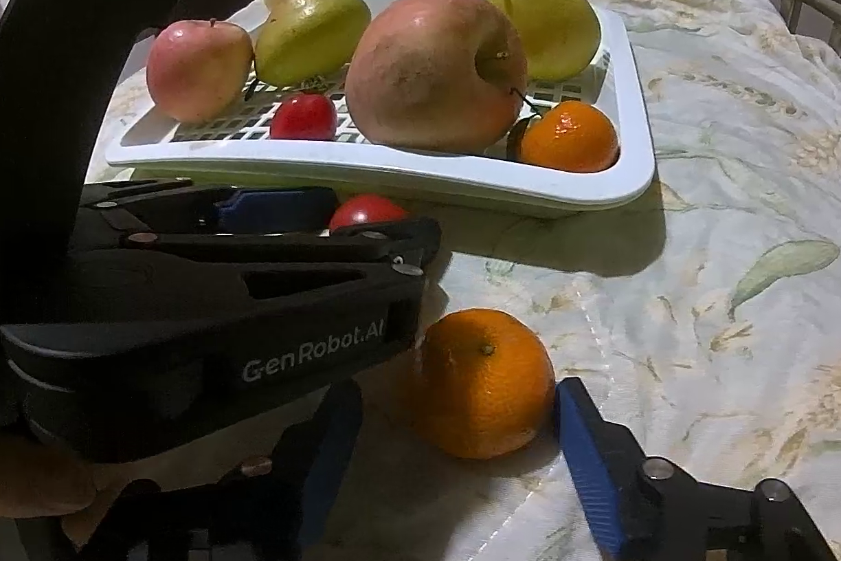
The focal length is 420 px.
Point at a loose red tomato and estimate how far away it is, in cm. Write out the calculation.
Pixel: (365, 214)
Edge pixels: (333, 214), (396, 205)
Apparent size = √((396 − 333)² + (214 − 205)²) = 64 px
True size ≈ 2.3 cm
Depth = focal length × true size / apparent size = 420 × 2.3 / 64 = 15.1 cm
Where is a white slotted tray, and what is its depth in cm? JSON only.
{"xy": [388, 171], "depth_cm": 14.7}
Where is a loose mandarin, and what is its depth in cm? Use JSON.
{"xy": [484, 381], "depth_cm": 9.9}
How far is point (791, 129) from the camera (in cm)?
19.5
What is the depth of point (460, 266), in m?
0.158
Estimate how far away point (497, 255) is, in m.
0.161
